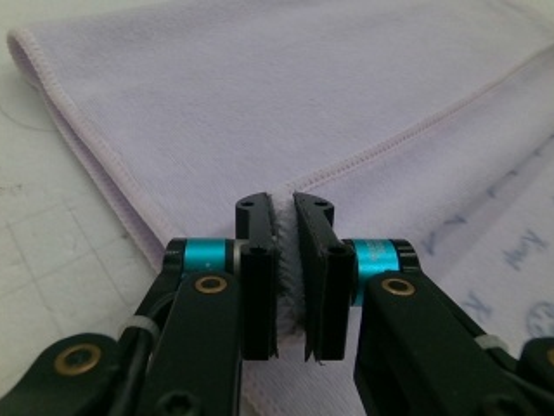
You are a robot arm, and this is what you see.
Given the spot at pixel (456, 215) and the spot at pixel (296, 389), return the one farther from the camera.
the spot at pixel (456, 215)
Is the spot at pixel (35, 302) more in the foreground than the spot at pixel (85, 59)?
yes
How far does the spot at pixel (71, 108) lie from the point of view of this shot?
14.9 centimeters
